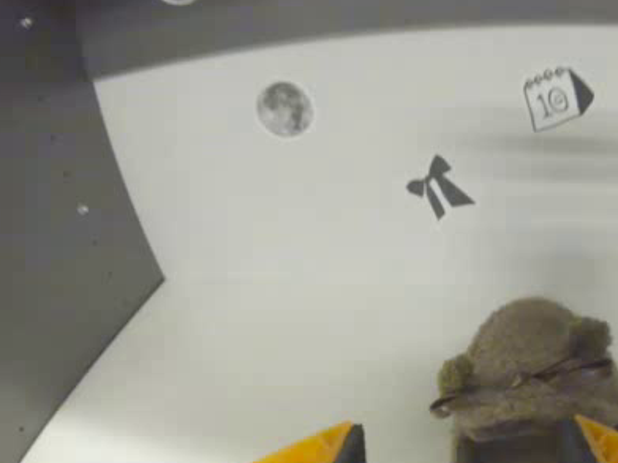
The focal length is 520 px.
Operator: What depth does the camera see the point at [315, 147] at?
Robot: Around 32.7 centimeters
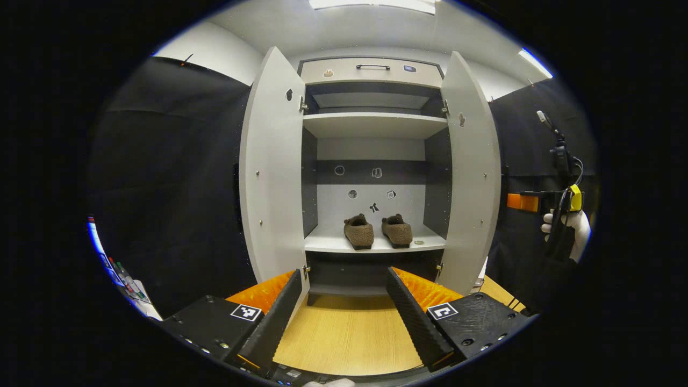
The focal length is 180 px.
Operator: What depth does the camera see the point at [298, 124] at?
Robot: Around 46.1 centimeters
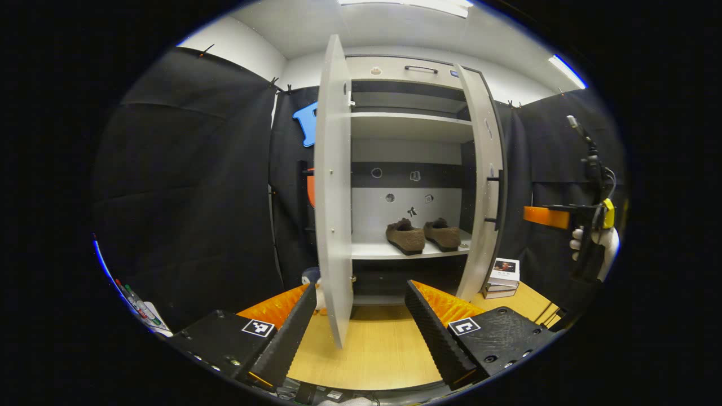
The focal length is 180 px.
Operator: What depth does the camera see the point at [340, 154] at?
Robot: Around 34.9 centimeters
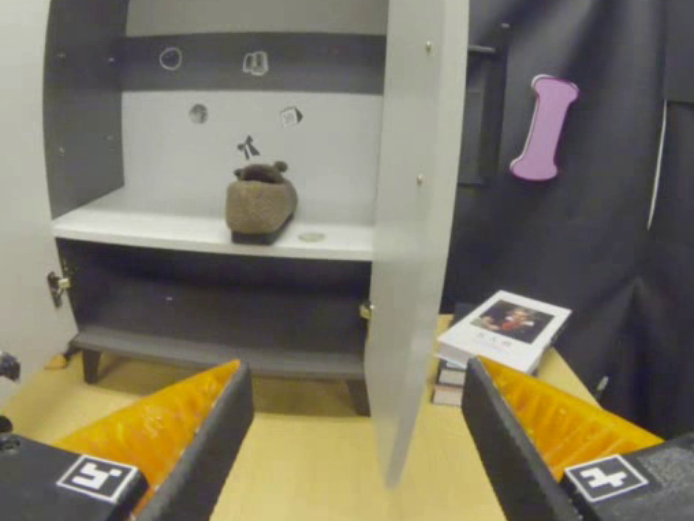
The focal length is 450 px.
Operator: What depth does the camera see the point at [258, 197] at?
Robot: Around 50.6 centimeters
